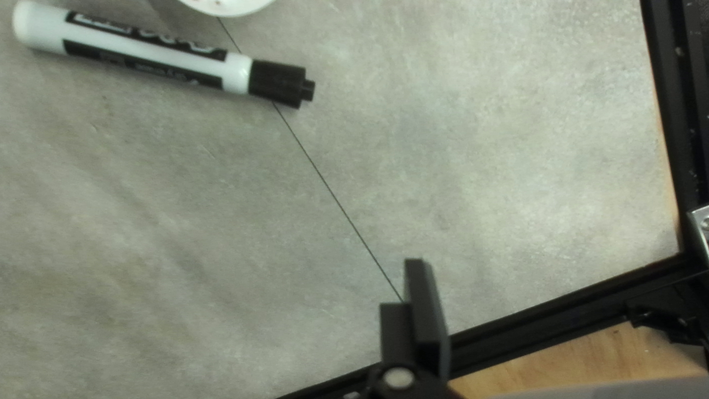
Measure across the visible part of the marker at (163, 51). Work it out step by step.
Physical size: about 1.5 cm
Opposite edges: (158, 75), (167, 36)
Apparent size = sqrt((167 - 158)^2 + (75 - 36)^2) = 40 px
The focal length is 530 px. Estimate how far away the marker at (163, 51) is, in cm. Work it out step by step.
Distance = focal length * physical size / apparent size = 530 * 1.5 / 40 = 19.9 cm
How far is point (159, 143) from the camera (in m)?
0.244
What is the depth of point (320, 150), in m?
0.253
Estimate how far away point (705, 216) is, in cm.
28.3
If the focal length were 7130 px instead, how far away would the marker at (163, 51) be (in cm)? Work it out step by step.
Distance = focal length * physical size / apparent size = 7130 * 1.5 / 40 = 267.4 cm
